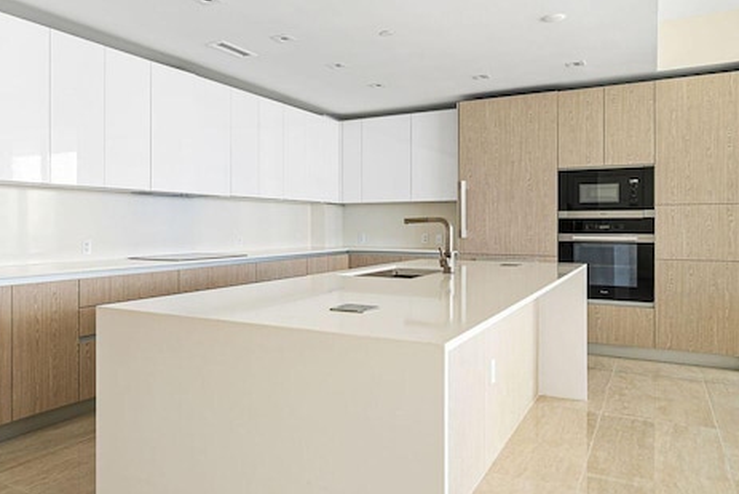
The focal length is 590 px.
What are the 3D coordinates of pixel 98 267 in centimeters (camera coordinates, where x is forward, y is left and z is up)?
(326, 155, -12)

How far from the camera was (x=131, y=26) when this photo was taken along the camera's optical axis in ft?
11.2

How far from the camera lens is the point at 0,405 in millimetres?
2787

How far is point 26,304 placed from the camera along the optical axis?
2.84 metres

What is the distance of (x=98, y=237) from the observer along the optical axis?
387 centimetres

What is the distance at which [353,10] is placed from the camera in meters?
3.23

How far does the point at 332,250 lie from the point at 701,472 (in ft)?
11.8

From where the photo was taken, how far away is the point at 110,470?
1723 millimetres

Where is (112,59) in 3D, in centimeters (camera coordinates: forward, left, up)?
(350, 160, 116)

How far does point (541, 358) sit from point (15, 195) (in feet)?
11.2

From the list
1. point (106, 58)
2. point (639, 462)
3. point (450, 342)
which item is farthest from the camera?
point (106, 58)

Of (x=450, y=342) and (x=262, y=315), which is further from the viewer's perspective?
(x=262, y=315)

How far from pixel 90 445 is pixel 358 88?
3.51m

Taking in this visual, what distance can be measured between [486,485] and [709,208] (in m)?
3.19

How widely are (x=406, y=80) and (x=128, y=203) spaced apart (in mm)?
2424

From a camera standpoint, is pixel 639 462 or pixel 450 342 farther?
pixel 639 462

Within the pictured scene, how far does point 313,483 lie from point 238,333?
1.35ft

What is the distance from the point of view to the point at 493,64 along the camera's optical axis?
14.5 ft

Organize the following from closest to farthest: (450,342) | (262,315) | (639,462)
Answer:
(450,342), (262,315), (639,462)

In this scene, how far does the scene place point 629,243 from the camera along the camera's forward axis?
4.93 meters

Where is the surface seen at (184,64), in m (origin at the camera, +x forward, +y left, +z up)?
(4.30, 1.40, 1.38)

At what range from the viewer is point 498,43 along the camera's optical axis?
393cm

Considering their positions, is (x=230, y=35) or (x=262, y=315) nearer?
(x=262, y=315)
